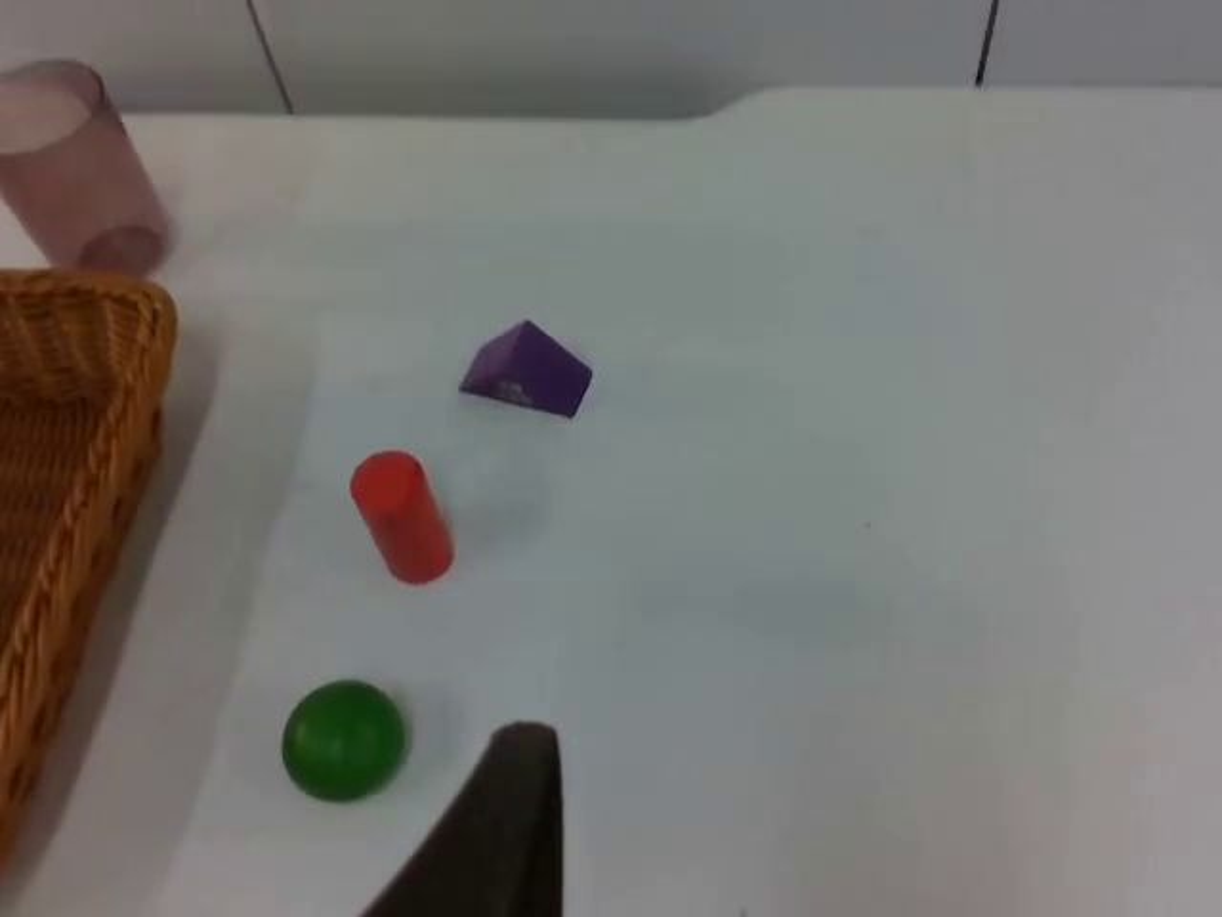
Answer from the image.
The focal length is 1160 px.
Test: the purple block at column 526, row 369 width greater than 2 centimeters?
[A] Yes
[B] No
[A] Yes
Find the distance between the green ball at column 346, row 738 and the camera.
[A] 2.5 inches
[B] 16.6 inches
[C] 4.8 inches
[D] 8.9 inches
[B] 16.6 inches
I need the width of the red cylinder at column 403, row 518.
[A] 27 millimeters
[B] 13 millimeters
[A] 27 millimeters
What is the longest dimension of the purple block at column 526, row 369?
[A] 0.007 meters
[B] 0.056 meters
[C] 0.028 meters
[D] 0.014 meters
[B] 0.056 meters
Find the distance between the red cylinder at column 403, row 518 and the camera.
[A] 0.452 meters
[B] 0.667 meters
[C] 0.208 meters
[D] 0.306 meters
[A] 0.452 meters
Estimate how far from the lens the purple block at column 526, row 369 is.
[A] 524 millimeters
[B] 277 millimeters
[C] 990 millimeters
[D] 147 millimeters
[A] 524 millimeters
